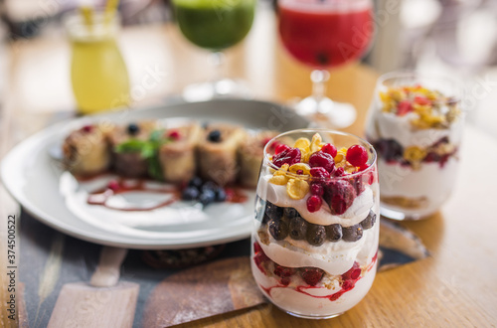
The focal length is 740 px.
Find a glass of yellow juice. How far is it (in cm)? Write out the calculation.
Position in the image: (96, 63)
Opposite edges: (91, 15), (104, 109)
Span in the image = √((104 - 91)² + (109 - 15)²) = 95 px
Real span ≈ 10.9 cm
Depth = focal length × real span / span in the image = 740 × 10.9 / 95 = 84.9 cm
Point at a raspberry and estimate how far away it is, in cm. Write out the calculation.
Position in the image: (339, 196)
Opposite edges: (338, 180), (340, 214)
Span in the image = √((340 - 338)² + (214 - 180)²) = 34 px
Real span ≈ 2.2 cm
Depth = focal length × real span / span in the image = 740 × 2.2 / 34 = 47.9 cm
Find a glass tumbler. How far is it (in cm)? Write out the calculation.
Position in the image: (316, 223)
Opposite edges: (312, 318), (320, 129)
Span in the image = √((320 - 312)² + (318 - 129)²) = 189 px
Real span ≈ 12.7 cm
Depth = focal length × real span / span in the image = 740 × 12.7 / 189 = 49.7 cm
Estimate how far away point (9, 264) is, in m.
0.59
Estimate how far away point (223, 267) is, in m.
0.58
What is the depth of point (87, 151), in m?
0.74
